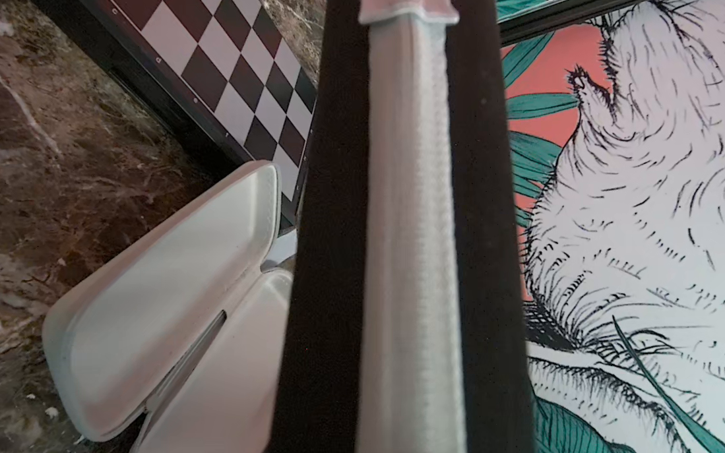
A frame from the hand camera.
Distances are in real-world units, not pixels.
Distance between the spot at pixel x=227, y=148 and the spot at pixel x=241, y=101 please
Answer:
0.039 meters
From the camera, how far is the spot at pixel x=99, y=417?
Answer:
0.216 meters
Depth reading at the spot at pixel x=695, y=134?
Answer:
0.597 meters
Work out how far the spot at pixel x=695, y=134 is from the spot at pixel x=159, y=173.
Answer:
0.681 meters
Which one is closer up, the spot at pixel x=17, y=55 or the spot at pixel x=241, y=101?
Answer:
The spot at pixel x=17, y=55
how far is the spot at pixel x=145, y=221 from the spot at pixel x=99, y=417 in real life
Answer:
0.103 meters
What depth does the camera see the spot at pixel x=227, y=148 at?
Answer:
0.309 meters
